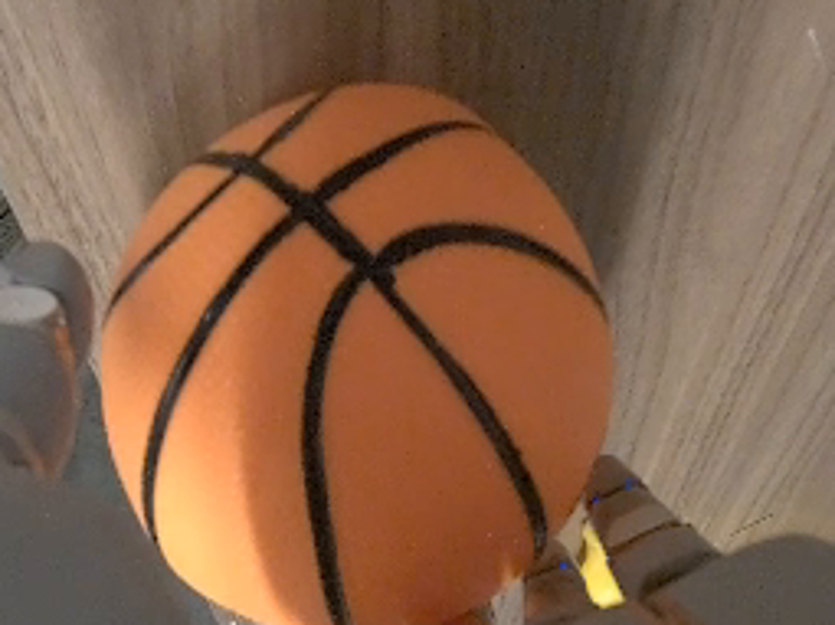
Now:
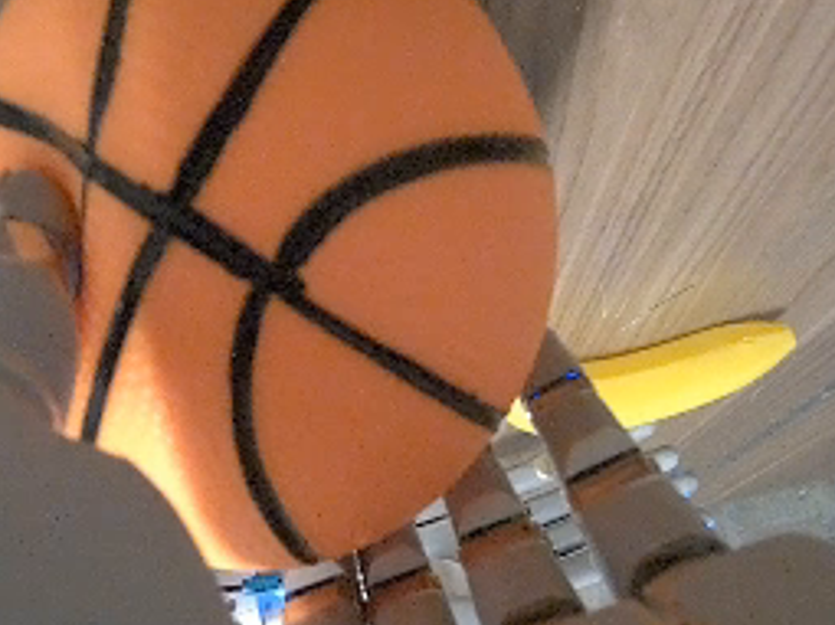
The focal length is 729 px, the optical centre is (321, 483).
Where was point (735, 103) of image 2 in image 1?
[795, 338]
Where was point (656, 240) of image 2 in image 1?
[732, 459]
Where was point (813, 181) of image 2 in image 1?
out of view
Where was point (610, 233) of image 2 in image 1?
[687, 446]
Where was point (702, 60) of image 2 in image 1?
[762, 298]
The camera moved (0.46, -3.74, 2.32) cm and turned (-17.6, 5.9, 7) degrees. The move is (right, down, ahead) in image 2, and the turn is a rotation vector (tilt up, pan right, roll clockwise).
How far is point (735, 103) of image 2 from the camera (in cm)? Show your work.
Match in image 1: (795, 338)
Lens distortion: small, but non-square pixels can throw off triangulation
Depth ≈ 22.0 cm
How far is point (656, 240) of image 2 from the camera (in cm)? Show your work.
Match in image 1: (732, 459)
Lens distortion: small, but non-square pixels can throw off triangulation
Depth ≈ 28.3 cm
